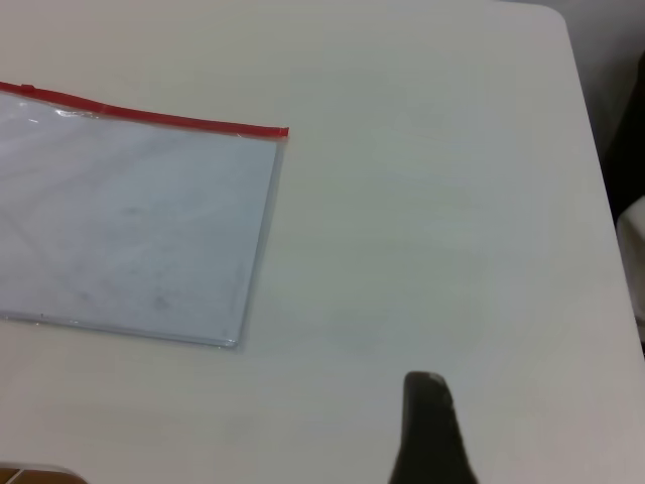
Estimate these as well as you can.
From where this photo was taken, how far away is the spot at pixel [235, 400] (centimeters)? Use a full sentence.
Looking through the camera, the spot at pixel [235, 400] is about 46.7 centimeters away.

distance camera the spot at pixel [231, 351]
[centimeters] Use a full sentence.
Measured from the camera, the spot at pixel [231, 351] is 48.7 centimeters away.

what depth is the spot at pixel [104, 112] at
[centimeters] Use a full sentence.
The spot at pixel [104, 112] is at a depth of 61.0 centimeters.

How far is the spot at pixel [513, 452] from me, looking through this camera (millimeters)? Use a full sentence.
From the lens, the spot at pixel [513, 452] is about 460 millimeters away.

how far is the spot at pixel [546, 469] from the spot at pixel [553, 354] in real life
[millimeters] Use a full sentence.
Measured in 3D, the distance from the spot at pixel [553, 354] to the spot at pixel [546, 469] is 94 millimeters.

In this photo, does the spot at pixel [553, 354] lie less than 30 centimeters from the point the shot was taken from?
no

